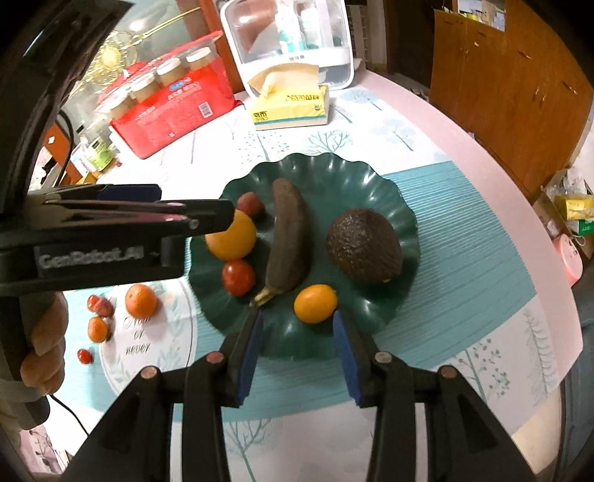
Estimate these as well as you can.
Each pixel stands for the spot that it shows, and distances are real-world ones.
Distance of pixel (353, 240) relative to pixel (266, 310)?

Measured point to point, pixel (266, 310) and pixel (353, 240) are 10.2 cm apart.

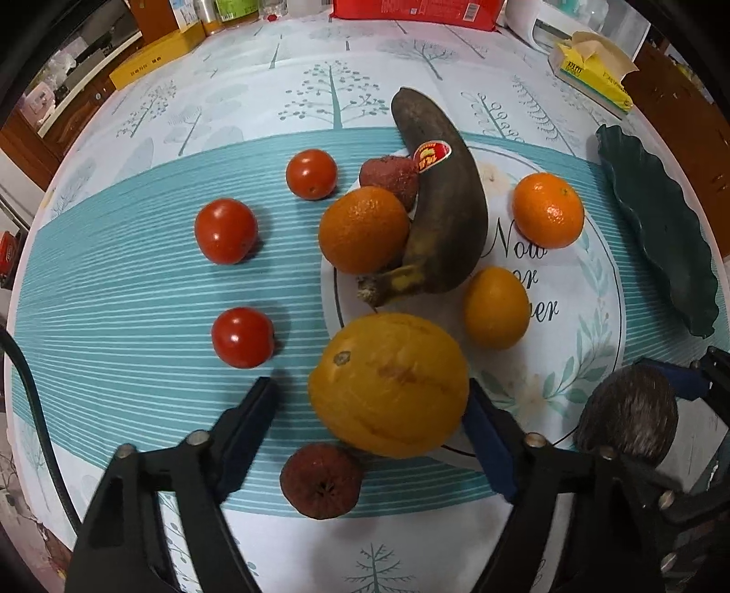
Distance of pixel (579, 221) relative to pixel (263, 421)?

Measured point to point, pixel (263, 421) and pixel (579, 221) are 17.8 cm apart.

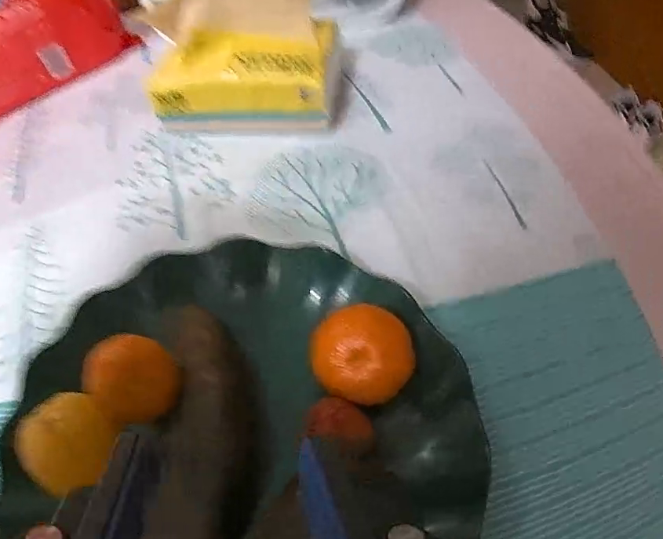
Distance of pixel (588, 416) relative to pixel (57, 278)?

Measured point to point, pixel (57, 278) and pixel (588, 416) are 33.2 cm apart.

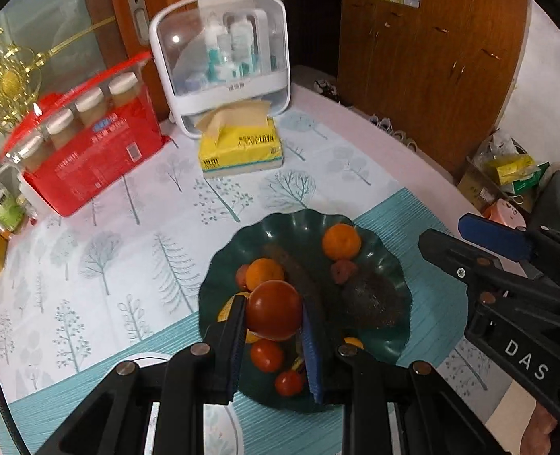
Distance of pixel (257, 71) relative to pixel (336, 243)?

Measured point to point, pixel (336, 243) and pixel (257, 71) are 37.1 cm apart.

